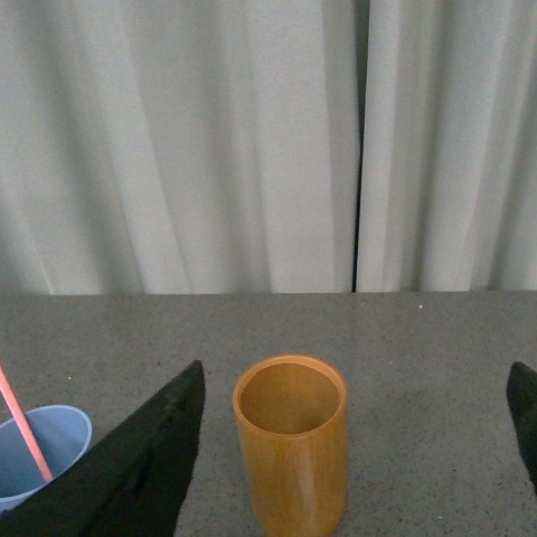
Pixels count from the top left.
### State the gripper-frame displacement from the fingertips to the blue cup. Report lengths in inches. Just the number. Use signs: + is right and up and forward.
[-9.1, -8.7, +5.9]

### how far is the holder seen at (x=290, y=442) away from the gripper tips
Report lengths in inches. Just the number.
8.0

